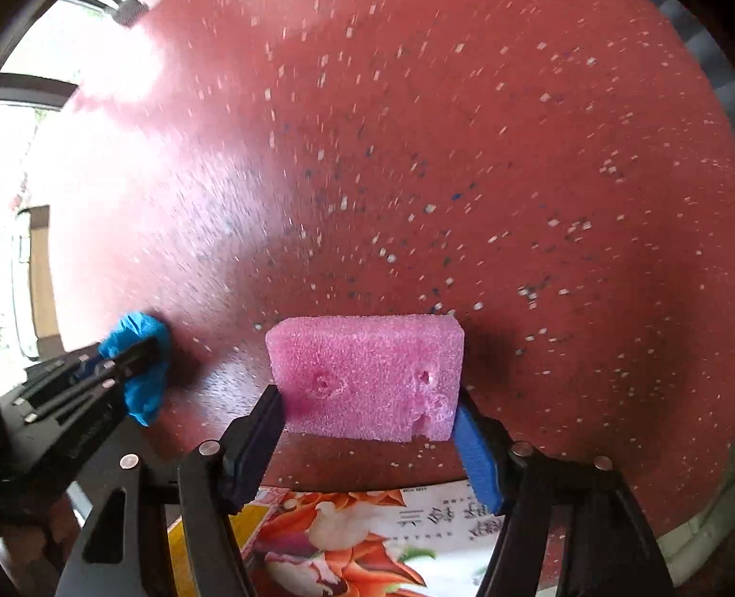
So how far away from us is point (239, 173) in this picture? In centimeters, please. around 15.4 centimetres
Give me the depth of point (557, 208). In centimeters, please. around 12.2 centimetres
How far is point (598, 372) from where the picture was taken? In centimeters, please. around 12.7 centimetres
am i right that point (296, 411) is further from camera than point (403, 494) no
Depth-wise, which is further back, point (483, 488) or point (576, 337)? point (576, 337)
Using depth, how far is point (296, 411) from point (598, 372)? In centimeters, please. around 16.4 centimetres
